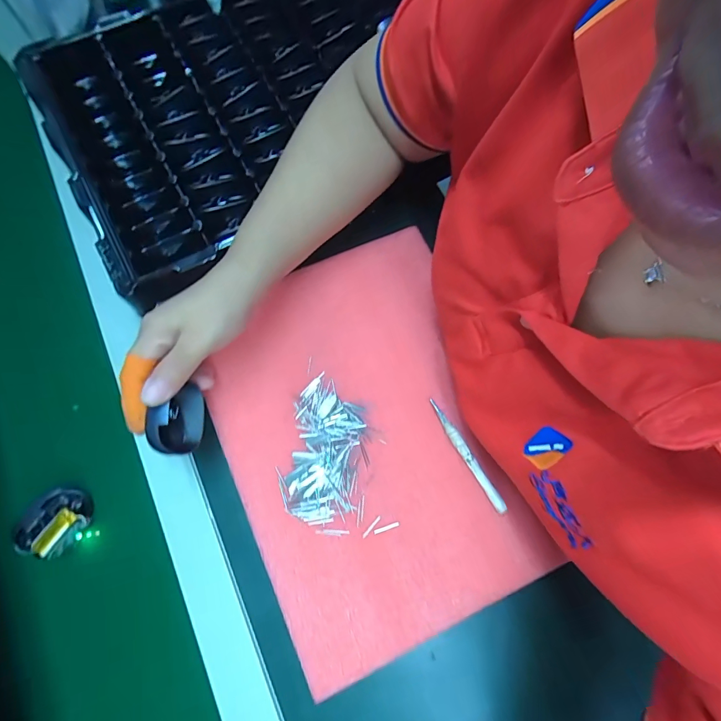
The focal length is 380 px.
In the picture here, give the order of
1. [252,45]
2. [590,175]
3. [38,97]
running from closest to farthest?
[590,175] < [38,97] < [252,45]

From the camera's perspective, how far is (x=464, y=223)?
27.1 centimetres

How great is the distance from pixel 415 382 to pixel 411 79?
240 mm

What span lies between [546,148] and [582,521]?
197 mm

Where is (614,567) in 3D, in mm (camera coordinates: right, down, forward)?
(124, 101, 186)

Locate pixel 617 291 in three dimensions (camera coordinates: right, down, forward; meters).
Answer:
(0.136, -0.036, 0.203)

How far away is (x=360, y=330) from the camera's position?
375 mm

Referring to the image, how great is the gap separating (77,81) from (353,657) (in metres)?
0.665

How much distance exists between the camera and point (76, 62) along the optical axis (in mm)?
442

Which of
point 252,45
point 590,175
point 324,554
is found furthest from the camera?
point 252,45

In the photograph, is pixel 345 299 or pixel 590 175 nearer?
pixel 590 175

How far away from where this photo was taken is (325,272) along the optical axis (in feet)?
1.259

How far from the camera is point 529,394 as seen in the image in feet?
0.812

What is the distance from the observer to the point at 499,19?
203 mm

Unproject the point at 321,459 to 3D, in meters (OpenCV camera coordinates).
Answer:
(-0.035, 0.088, 0.340)

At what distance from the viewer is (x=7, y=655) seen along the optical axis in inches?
18.46

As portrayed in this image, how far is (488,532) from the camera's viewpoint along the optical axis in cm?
32.4

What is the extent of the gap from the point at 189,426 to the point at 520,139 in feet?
0.952

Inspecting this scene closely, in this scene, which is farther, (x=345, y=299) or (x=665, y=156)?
(x=345, y=299)

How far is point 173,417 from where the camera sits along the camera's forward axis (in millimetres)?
281

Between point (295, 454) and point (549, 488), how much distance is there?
20.6 centimetres

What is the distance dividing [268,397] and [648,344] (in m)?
0.282

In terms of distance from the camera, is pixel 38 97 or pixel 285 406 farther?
pixel 38 97
